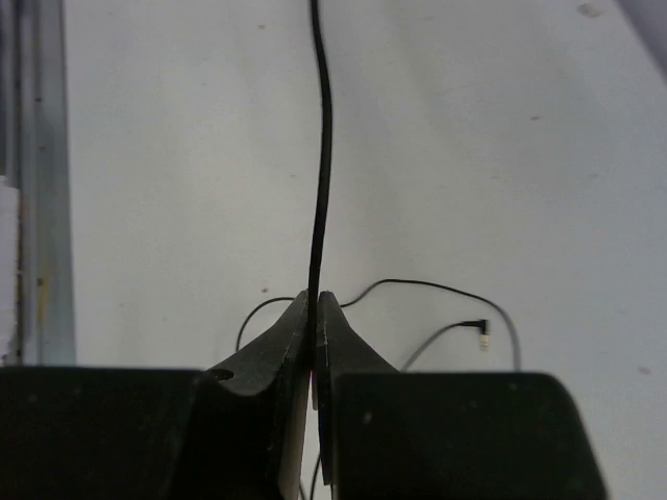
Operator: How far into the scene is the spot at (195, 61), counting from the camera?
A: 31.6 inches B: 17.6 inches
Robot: B: 17.6 inches
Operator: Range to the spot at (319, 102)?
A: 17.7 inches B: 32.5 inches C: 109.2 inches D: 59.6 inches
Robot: A: 17.7 inches
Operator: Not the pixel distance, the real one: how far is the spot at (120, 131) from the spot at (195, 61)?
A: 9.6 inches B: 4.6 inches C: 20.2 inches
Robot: B: 4.6 inches
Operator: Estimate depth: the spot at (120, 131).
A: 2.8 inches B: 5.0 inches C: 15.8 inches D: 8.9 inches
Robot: C: 15.8 inches
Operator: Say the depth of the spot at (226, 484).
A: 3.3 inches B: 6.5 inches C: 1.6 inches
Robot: C: 1.6 inches
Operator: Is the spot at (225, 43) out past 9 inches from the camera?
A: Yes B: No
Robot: A: Yes
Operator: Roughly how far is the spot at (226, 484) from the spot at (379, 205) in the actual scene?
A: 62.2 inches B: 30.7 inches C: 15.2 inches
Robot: C: 15.2 inches
